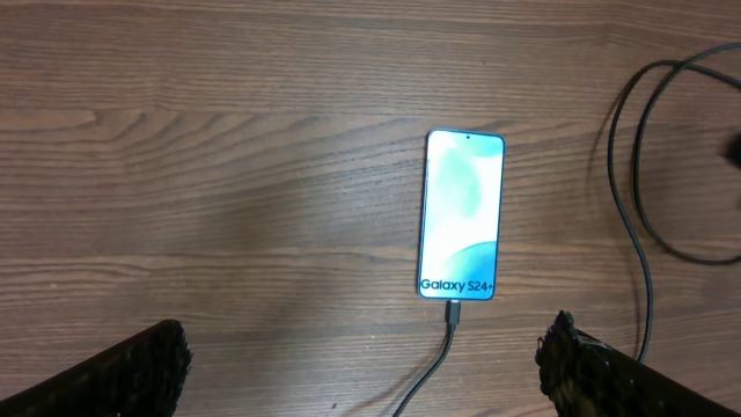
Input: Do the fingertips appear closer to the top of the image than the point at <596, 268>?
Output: No.
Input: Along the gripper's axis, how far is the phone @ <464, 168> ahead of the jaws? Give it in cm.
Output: 26.3 cm.
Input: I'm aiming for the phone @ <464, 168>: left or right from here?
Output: Right.
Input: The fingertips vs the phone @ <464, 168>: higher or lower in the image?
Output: Lower.
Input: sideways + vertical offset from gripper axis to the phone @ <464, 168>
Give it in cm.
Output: 8.7 cm to the right; 4.9 cm down.
